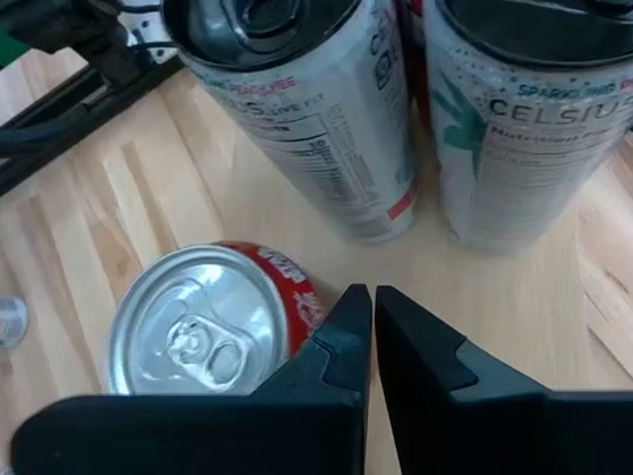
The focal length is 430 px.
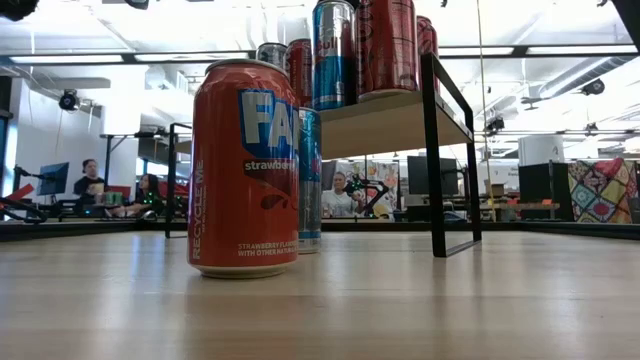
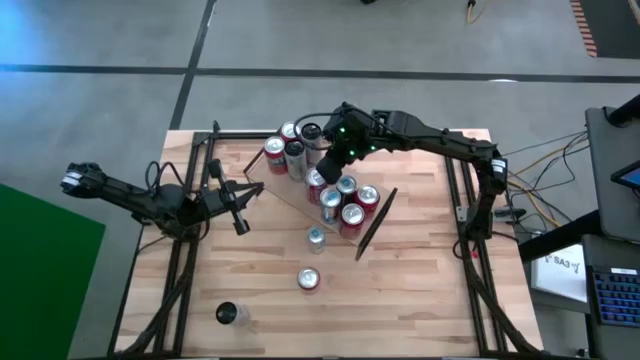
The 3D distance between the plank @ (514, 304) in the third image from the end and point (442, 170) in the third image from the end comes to 10 cm.
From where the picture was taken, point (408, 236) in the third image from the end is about 23 cm away.
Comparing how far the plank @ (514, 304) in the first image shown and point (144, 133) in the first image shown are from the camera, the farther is point (144, 133) in the first image shown.
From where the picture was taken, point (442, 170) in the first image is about 15 cm away.
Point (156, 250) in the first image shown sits 45 cm from the camera.
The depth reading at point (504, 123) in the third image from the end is 9 cm.
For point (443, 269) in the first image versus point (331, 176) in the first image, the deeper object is point (443, 269) in the first image.
